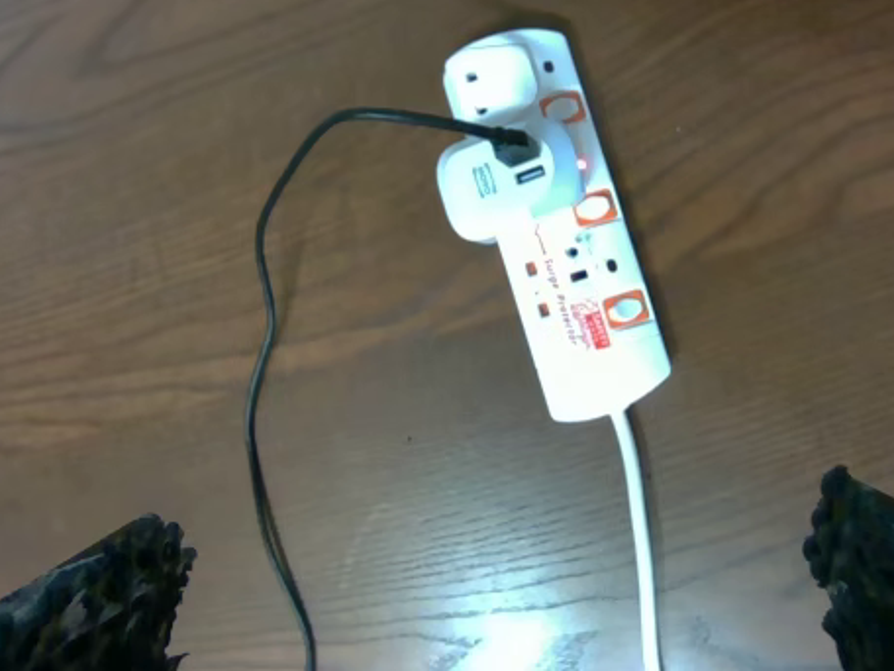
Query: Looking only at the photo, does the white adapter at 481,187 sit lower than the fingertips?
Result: No.
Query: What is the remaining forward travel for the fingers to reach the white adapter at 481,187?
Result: It's 23.0 centimeters.
